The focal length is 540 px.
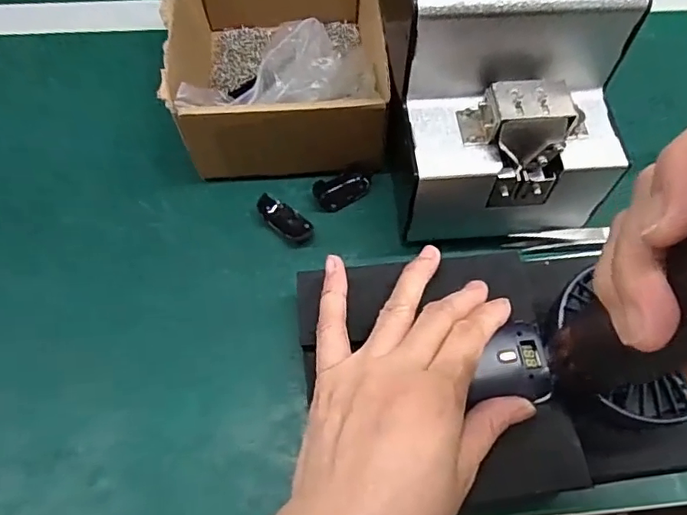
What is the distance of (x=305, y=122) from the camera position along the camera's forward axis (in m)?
0.37

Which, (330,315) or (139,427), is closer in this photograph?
(330,315)

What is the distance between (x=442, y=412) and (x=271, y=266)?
174 millimetres

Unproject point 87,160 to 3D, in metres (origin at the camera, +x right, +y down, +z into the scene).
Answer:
(-0.194, -0.074, 0.419)

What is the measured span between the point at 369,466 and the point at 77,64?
409 millimetres

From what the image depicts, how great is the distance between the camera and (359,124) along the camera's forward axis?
0.37 m

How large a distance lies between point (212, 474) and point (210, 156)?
19.9 centimetres

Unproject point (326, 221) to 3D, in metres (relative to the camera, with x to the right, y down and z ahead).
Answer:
(-0.012, -0.026, 0.386)

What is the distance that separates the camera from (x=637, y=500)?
0.963ft

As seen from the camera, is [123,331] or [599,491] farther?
[123,331]

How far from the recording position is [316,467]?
0.25 m

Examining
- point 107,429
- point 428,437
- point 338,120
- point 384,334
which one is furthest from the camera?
point 338,120

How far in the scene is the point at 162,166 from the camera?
42.0 cm

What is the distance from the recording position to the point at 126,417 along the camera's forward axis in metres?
0.33

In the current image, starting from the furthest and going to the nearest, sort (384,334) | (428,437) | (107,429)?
1. (107,429)
2. (384,334)
3. (428,437)

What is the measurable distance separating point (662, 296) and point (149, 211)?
13.65 inches

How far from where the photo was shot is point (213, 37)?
46.9 centimetres

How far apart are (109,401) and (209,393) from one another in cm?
6.0

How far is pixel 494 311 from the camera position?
0.29 meters

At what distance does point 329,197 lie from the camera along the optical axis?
382mm

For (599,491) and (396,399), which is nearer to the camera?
(396,399)

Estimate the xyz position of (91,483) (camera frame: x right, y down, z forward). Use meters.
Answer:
(-0.140, 0.125, 0.313)

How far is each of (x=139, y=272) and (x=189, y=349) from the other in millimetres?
71
